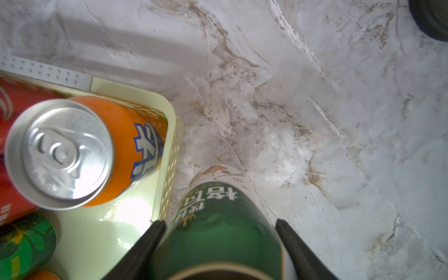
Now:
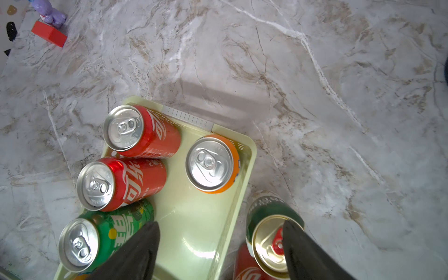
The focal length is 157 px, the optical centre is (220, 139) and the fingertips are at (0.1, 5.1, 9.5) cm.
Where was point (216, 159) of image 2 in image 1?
[77, 142]
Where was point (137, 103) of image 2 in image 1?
out of view
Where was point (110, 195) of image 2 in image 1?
out of view
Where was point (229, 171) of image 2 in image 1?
[108, 160]
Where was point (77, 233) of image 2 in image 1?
out of view
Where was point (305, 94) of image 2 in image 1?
[253, 30]
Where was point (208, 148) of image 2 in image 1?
[56, 123]
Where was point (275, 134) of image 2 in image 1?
[218, 91]
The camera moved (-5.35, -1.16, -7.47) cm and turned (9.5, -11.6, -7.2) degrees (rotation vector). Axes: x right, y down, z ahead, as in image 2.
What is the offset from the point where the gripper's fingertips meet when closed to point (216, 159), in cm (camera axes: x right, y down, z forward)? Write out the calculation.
Same point in image 1: (77, 142)
Lens distortion: small
Corrected for the turn = (77, 142) rotated by (-9.5, 11.6, 7.2) degrees = (125, 152)
Shift in x = 125 - 216 = -91 px
Pixels from centre = 125 - 220 = -95 px
Depth = (focal length · move right - pixels from centre · move ahead) / shift = (157 · (-5.35) - (-95) · (-7.47)) / (-91) = (-839.95 - 709.65) / (-91) = -1549.6 / (-91) = 17.0 cm
Right of the camera ≈ -0.4 cm
Down from the camera ≈ 2.0 cm
Offset = (right, down, depth) - fingertips = (-0.4, 2.0, 17.0) - (0.1, 5.1, 9.5) = (-0.5, -3.1, 7.5) cm
Between the fingers? no
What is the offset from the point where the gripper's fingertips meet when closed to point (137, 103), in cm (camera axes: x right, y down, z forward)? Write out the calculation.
Same point in image 1: out of view, so can't triangulate
Depth by eye ≈ 23.5 cm
Right of the camera ≈ -12.4 cm
Down from the camera ≈ -4.9 cm
Offset = (right, down, depth) - fingertips = (-12.4, -4.9, 23.5) - (0.1, 5.1, 9.5) = (-12.5, -10.0, 14.0) cm
Between the fingers? no
